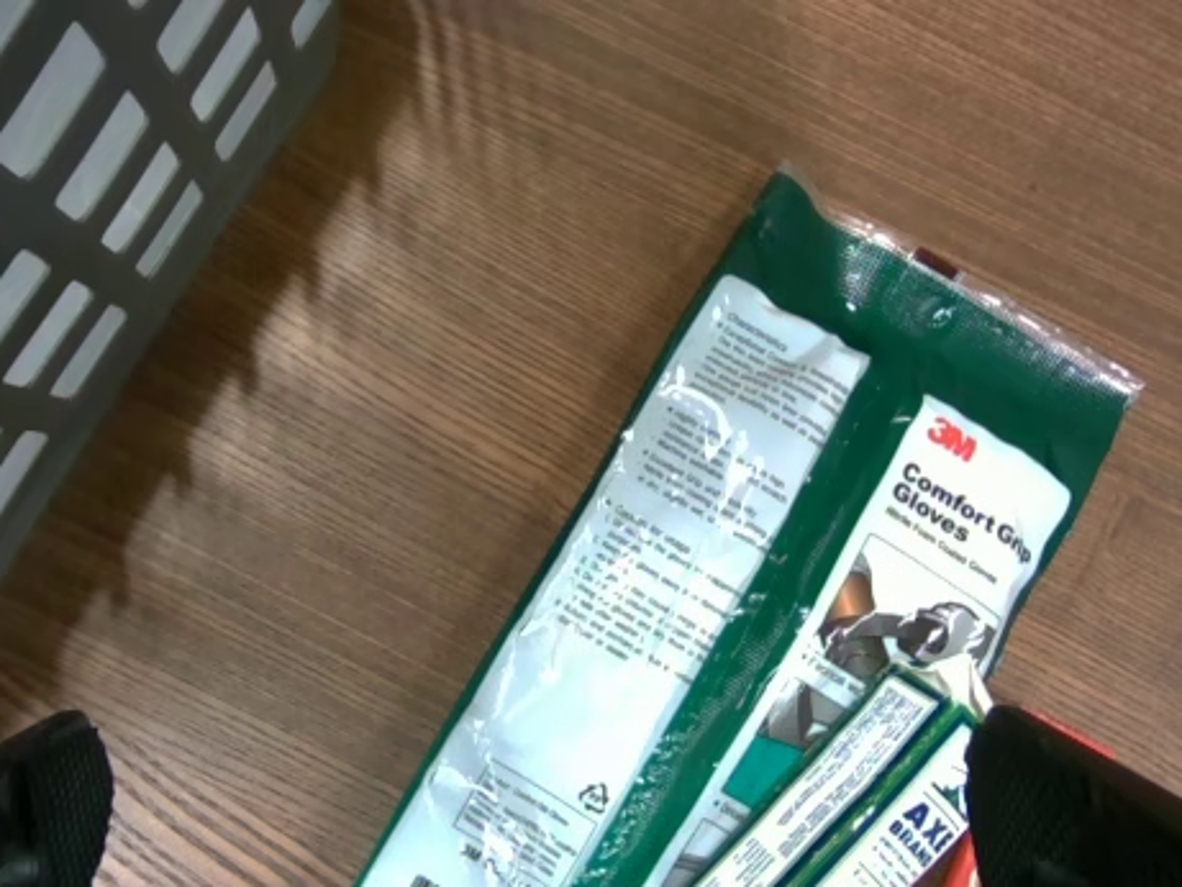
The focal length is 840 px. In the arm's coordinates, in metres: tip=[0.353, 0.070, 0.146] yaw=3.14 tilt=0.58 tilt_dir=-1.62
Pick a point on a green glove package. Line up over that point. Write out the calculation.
Green glove package: pixel (829, 508)
Spot straight below the gripper: (525, 644)
Gap right in the image ~ 0.087 m
Gap up in the image ~ 0.039 m
Image right, in the arm's axes = (cos(yaw), sin(yaw)) = (cos(3.14), sin(3.14)) = (-1.000, 0.002)
Image up, in the arm's axes = (-sin(yaw), cos(yaw)) = (-0.002, -1.000)
Move = gap right * image right + gap up * image up = 0.087 * (-1.000, 0.002) + 0.039 * (-0.002, -1.000) = (-0.087, -0.039) m
New position = tip + move = (0.353, 0.070) + (-0.087, -0.039) = (0.266, 0.031) m
Distance to move = sqrt((-0.087)**2 + (-0.039)**2) = 0.095 m
Lined up before the move (within 0.02 m)? 0.095 >= 0.02, so no
